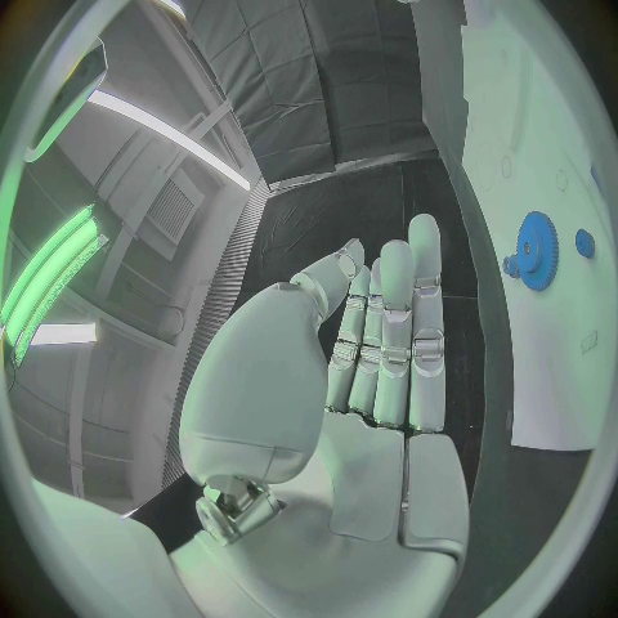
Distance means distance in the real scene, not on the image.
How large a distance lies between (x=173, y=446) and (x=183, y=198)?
2084 millimetres

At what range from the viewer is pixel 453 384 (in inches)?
21.49

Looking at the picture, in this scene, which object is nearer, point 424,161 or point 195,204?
point 424,161

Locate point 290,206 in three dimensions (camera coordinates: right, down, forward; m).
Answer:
(-0.166, -0.628, 1.229)

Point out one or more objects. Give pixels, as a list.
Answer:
- gear (533,242)

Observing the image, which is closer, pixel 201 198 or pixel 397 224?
pixel 397 224

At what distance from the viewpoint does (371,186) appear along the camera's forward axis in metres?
0.956

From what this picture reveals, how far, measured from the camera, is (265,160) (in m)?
1.078

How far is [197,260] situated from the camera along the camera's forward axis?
1.647 metres

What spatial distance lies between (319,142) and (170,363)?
2.072m

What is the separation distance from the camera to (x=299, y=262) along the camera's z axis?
100.9 centimetres

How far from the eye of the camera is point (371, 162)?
101.4 cm

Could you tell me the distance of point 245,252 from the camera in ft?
4.408

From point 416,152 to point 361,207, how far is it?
54.0cm

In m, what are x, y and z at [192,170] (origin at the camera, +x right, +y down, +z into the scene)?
(-1.477, -1.379, 1.595)

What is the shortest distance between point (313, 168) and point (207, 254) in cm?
130.2

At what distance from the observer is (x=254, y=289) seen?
1115mm

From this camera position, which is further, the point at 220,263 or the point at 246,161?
the point at 246,161
